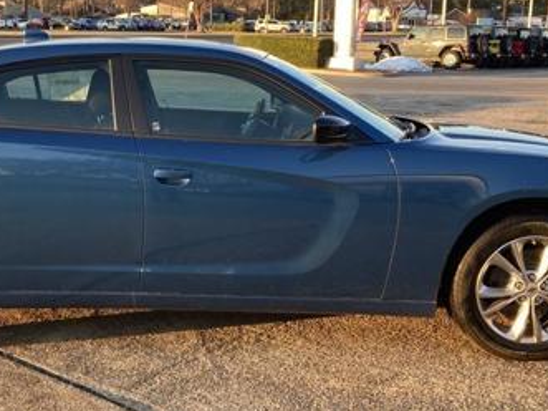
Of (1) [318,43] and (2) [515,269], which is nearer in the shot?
(2) [515,269]

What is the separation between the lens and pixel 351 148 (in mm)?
3906

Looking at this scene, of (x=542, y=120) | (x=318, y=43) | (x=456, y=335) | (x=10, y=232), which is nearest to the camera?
(x=10, y=232)

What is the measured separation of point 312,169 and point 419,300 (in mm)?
807

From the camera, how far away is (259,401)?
139 inches

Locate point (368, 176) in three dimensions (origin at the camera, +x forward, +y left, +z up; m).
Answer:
(3.85, -0.43, 0.13)

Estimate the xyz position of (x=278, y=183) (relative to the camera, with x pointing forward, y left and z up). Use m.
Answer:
(3.80, -0.02, 0.10)

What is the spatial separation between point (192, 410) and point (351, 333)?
1216mm

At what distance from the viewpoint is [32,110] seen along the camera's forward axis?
3.84 meters

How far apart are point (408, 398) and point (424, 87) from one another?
20387 millimetres

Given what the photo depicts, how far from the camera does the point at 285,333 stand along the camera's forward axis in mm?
4303

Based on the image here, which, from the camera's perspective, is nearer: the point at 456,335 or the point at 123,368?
the point at 123,368

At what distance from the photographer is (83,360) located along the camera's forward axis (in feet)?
12.6

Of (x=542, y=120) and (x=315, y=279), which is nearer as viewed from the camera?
(x=315, y=279)

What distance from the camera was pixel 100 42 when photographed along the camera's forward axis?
4.08m

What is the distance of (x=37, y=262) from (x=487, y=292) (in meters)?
2.13

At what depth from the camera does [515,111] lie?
1636cm

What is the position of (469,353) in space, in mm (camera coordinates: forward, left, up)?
(4217, -949, -727)

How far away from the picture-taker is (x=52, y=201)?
12.2 feet

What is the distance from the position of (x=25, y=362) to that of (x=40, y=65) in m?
1.42

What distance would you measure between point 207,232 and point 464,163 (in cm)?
123

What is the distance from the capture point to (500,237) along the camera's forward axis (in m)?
4.00

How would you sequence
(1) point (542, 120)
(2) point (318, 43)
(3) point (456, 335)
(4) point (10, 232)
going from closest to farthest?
(4) point (10, 232), (3) point (456, 335), (1) point (542, 120), (2) point (318, 43)
